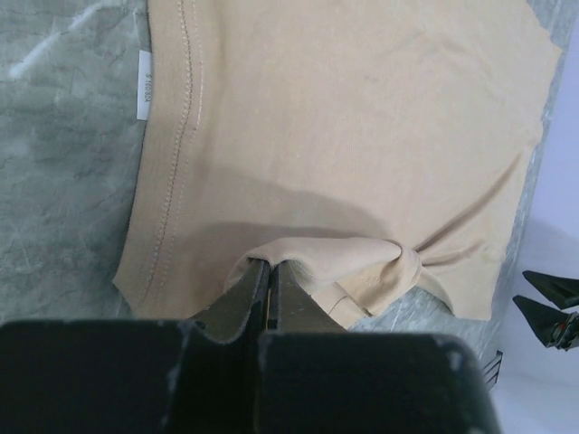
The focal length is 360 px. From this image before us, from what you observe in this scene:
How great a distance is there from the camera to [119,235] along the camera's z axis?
168mm

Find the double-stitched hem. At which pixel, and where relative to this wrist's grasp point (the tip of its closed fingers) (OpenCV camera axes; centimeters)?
(176, 163), offset (-5.0, -4.6, 3.0)

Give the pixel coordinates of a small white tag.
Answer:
[145, 85]

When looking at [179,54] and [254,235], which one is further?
[254,235]

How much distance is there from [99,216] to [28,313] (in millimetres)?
49

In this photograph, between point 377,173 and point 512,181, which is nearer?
point 377,173

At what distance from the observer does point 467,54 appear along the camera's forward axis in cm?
36.9

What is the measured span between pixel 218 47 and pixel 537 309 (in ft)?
2.014

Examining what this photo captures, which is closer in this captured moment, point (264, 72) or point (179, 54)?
point (179, 54)

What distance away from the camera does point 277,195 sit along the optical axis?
230mm

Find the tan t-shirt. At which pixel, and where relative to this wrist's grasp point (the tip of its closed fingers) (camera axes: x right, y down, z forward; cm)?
(344, 136), offset (4.7, -7.9, 11.3)

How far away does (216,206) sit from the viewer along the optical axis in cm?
20.1

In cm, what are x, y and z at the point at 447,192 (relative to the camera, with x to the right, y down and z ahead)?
(18.2, -3.1, 40.3)

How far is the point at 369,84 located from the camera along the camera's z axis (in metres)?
0.270

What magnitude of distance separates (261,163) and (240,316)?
0.479 feet

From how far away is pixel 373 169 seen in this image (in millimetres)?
295

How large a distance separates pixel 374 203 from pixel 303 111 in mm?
116

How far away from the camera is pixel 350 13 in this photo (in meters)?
0.241

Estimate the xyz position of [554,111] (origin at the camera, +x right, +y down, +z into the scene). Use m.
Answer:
(0.501, -0.203, 0.659)

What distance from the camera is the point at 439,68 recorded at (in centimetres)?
33.6
